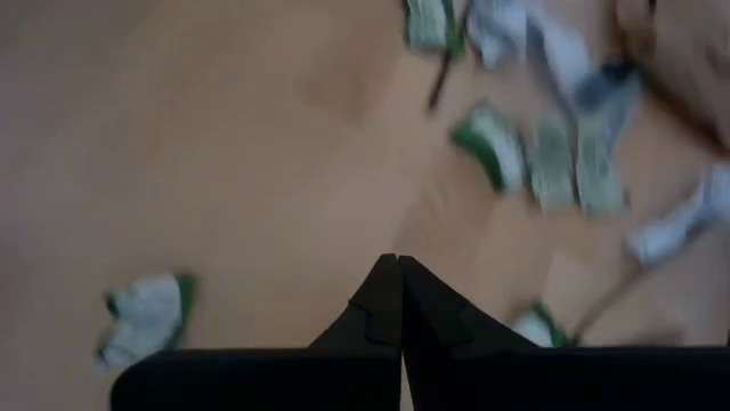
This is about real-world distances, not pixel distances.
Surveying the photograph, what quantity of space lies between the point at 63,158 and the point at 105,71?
48 millimetres

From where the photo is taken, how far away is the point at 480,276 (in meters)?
0.20

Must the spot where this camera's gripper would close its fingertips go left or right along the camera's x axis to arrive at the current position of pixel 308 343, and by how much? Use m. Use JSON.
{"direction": "left", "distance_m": 0.038}

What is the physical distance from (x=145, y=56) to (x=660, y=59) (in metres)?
0.30

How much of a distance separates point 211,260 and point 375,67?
0.449 feet

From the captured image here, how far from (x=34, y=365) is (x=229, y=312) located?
0.261ft

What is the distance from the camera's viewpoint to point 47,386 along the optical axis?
6.01 inches

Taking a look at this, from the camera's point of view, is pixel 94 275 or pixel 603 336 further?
pixel 603 336

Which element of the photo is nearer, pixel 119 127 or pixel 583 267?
pixel 119 127

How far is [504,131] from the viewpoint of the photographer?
0.21m

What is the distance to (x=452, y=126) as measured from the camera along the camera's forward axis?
0.696 ft

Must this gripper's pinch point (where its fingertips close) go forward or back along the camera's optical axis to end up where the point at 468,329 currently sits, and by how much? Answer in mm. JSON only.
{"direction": "back", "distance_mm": 45}

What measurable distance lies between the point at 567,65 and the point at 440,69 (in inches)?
3.16

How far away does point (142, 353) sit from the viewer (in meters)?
0.16

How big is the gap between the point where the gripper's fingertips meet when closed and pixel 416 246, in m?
0.09

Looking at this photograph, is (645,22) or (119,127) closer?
(119,127)

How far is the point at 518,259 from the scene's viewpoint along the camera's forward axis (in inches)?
7.93

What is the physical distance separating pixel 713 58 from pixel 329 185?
0.874 feet

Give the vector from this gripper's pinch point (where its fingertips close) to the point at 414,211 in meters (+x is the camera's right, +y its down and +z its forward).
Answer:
(0.015, -0.018, 0.088)

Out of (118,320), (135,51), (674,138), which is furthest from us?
(674,138)

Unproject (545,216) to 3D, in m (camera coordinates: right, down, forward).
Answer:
(0.102, 0.004, 0.210)

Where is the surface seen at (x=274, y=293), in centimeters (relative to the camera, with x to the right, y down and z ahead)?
(-4.5, 4.0, 17.6)

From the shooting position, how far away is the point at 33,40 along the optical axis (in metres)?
0.18

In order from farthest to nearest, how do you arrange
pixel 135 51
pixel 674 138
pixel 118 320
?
pixel 674 138, pixel 135 51, pixel 118 320

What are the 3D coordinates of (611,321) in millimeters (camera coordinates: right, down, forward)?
(136, 62, 203)

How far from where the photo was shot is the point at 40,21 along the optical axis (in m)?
0.18

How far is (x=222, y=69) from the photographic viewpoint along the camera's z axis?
0.643 feet
